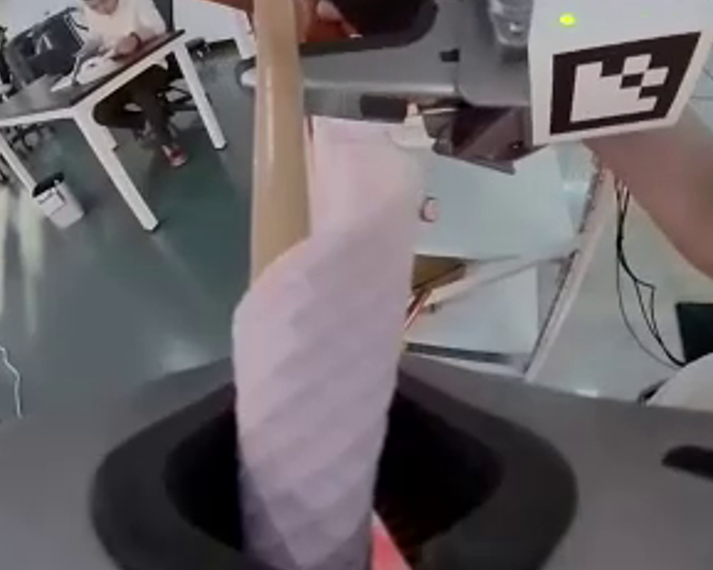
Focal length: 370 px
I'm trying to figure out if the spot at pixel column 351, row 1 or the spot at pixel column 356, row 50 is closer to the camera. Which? the spot at pixel column 356, row 50
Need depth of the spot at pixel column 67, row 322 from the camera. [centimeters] roughly 149 centimeters
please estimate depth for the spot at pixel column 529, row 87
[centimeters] roughly 12 centimeters
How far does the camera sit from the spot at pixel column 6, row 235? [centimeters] roughly 196 centimeters
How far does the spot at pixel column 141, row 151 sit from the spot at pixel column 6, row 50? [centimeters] roughly 207 centimeters
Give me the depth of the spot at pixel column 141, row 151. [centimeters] roughly 221 centimeters
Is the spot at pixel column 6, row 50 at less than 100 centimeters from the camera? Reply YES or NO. NO
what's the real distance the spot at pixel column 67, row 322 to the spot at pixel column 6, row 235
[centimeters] roughly 125 centimeters
